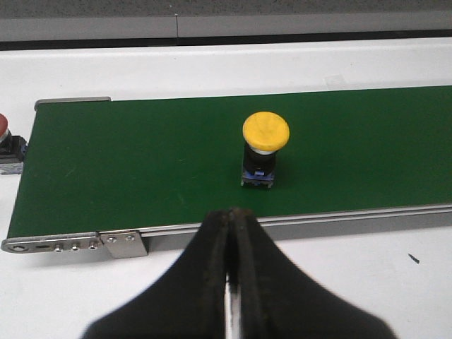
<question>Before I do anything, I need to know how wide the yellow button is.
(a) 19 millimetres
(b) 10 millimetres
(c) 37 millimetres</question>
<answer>(c) 37 millimetres</answer>
